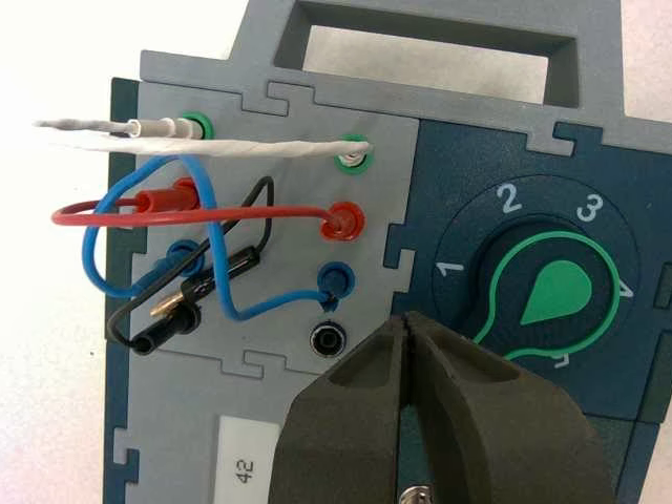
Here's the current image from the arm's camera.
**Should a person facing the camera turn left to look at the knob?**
yes

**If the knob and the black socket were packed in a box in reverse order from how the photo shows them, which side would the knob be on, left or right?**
left

